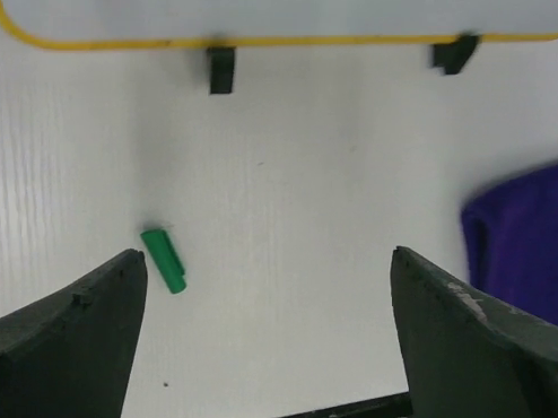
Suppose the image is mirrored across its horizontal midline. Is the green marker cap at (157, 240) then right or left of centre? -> Left.
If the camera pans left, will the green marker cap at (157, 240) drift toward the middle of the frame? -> Yes.
